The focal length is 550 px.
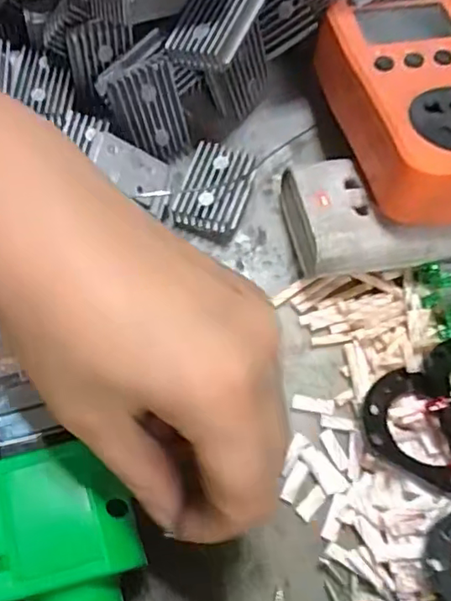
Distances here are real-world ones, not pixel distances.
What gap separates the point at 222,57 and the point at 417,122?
91 mm

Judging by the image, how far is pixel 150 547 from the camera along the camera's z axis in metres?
0.231

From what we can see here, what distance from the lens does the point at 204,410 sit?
0.138 metres

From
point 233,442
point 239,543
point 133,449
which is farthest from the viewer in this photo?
point 239,543

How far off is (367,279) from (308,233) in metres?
0.045

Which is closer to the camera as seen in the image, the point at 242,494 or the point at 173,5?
the point at 242,494

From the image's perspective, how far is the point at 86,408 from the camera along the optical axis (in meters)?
0.152

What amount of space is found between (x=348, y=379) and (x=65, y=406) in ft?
0.534

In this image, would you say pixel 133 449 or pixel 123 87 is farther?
pixel 123 87

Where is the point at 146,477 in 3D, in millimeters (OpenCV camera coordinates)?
(-25, 57, 169)

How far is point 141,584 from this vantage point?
0.742 feet

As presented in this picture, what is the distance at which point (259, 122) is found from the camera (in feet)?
1.098

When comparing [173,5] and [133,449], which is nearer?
[133,449]

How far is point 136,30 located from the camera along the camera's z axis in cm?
28.9

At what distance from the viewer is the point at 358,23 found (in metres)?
0.300

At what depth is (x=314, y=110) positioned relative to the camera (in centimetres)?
33.5

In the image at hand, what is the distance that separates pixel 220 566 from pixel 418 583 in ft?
0.272

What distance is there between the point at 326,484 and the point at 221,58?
20.2 cm

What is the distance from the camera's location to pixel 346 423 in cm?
26.6

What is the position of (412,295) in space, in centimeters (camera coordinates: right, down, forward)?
(8.9, 0.0, 29.0)

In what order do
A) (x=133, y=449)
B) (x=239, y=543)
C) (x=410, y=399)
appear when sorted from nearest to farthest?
(x=133, y=449) → (x=239, y=543) → (x=410, y=399)

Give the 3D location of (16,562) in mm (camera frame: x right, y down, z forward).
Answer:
(-73, 92, 175)
